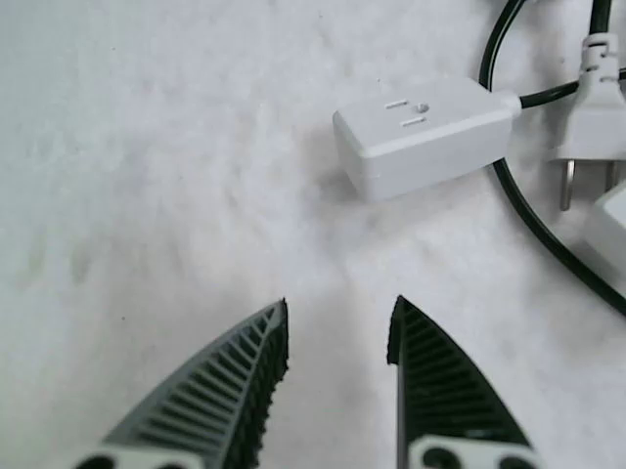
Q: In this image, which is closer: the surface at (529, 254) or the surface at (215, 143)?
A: The surface at (529, 254).
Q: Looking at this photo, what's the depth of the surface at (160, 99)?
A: 16.4 centimetres.
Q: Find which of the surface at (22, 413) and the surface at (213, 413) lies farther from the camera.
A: The surface at (22, 413).
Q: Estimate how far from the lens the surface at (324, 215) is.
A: 14.3 centimetres.
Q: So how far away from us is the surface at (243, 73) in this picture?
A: 15.8 centimetres.
